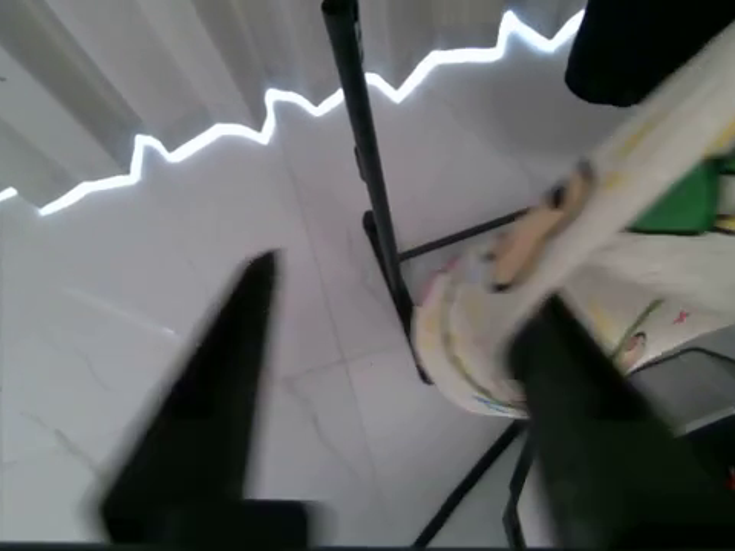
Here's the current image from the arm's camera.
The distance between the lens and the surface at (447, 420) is 996 millimetres.
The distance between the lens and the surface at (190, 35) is 984 millimetres.
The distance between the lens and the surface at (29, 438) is 1037 millimetres.
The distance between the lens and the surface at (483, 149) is 1209 millimetres.
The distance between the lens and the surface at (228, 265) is 1145 millimetres.
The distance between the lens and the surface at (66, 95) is 1010 millimetres.
